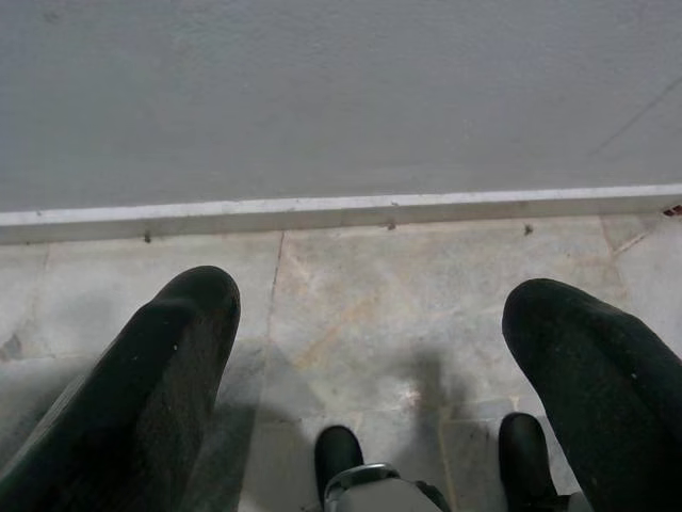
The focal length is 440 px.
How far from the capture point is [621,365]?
6.7cm

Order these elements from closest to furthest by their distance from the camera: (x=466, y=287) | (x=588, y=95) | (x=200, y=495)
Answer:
(x=588, y=95) → (x=200, y=495) → (x=466, y=287)

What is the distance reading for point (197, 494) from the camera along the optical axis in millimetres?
594

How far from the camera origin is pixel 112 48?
0.312m

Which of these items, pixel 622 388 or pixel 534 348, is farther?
pixel 534 348

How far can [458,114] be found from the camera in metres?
0.431

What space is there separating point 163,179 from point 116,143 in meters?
0.089

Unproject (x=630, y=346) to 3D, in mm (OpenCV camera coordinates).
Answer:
(45, 14, 69)

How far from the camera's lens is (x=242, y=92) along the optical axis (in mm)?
373

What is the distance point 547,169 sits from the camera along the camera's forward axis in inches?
22.91

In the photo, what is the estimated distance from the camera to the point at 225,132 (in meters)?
0.428

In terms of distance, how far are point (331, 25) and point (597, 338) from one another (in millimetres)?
305

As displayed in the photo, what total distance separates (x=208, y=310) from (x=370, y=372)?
1.966 ft

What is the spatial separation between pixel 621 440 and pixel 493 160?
518 millimetres

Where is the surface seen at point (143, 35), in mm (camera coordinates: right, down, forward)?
(-144, -158, 303)

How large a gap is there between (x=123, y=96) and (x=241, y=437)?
1.542 feet

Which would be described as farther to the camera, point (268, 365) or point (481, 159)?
point (268, 365)

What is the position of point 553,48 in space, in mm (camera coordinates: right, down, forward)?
(170, -173, 353)

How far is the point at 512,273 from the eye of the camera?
0.716 metres

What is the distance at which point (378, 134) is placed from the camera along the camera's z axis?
456 millimetres

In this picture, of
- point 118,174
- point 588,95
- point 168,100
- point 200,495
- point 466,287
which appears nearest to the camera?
point 168,100

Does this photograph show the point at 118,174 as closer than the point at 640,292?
Yes

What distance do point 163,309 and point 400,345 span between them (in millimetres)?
619
